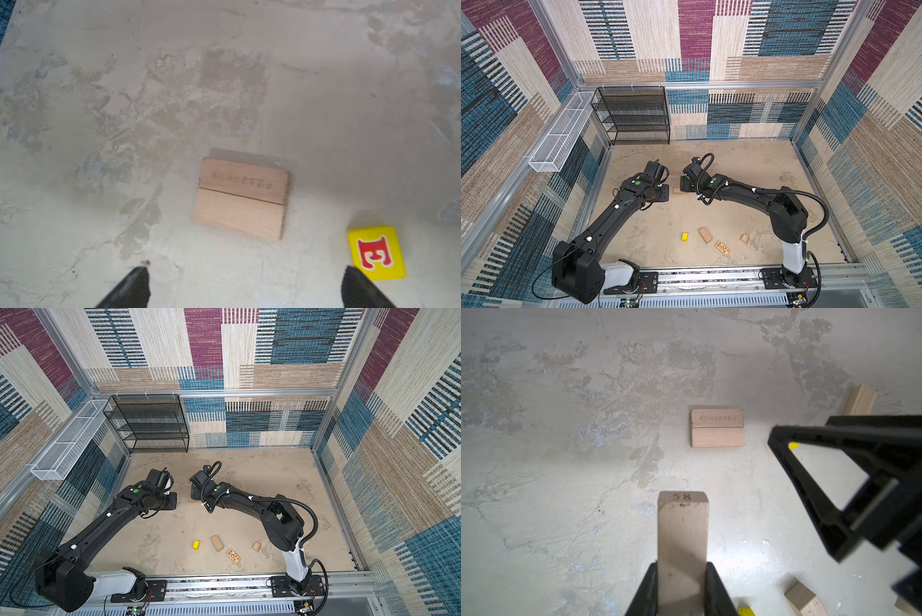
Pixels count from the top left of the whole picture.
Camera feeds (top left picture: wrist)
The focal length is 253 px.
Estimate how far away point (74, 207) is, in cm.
27.0
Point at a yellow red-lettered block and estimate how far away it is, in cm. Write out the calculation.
Location: (378, 252)
Edges: (352, 259), (400, 248)
Apparent span = sqrt((400 - 352)^2 + (259 - 248)^2) = 49 px
Real span ≈ 3.0 cm
Distance from the camera = focal length * real span / apparent span = 253 * 3.0 / 49 = 15.5 cm
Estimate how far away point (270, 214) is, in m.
0.192
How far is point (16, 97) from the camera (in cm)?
34.4
